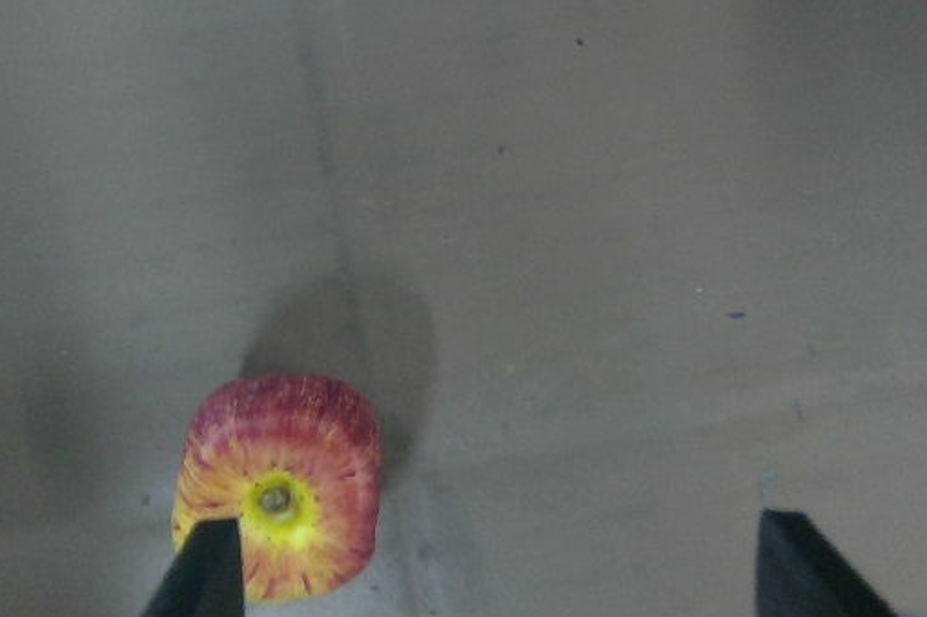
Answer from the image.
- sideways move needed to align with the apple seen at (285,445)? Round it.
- 0.05 metres left
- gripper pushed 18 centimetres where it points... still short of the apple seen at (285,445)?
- No
